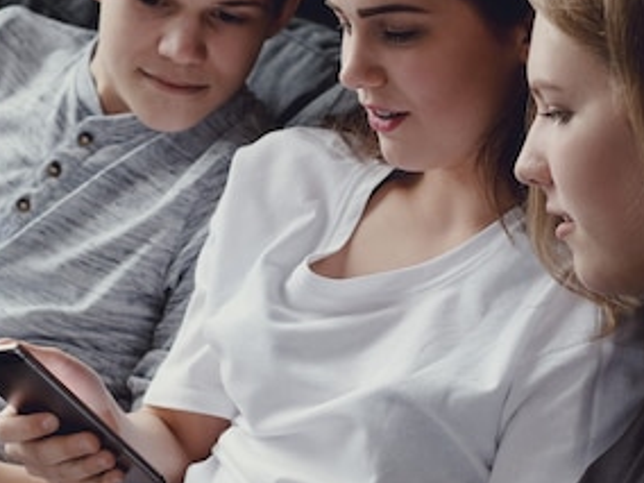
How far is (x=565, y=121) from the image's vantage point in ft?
3.99

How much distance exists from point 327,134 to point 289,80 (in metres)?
0.22

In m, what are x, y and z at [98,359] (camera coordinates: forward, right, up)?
(1.73, -0.22, -0.11)

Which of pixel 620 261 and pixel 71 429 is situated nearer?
pixel 620 261

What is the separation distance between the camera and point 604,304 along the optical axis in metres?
1.33

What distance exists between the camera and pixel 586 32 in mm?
1204

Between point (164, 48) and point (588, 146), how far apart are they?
598 millimetres

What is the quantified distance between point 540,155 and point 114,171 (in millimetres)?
644

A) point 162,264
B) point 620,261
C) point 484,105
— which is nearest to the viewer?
point 620,261

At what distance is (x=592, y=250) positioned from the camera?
3.99 ft

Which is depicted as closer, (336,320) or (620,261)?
(620,261)

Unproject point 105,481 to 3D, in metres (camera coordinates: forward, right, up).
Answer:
(1.48, -0.18, -0.20)

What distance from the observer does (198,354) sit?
1.54 metres

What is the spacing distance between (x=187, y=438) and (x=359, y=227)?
0.24 meters

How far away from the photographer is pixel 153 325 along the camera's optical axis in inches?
68.5

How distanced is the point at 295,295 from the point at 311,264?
0.04 m

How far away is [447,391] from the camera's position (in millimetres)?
1340

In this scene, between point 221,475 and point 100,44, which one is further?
point 100,44

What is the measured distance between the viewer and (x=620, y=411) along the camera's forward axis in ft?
4.31

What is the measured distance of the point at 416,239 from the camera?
147 centimetres

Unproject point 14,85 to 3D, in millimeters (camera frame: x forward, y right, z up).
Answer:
(1923, -331, 169)

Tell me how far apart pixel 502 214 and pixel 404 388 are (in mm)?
172

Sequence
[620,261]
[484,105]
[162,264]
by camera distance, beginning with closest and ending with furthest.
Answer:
[620,261] < [484,105] < [162,264]
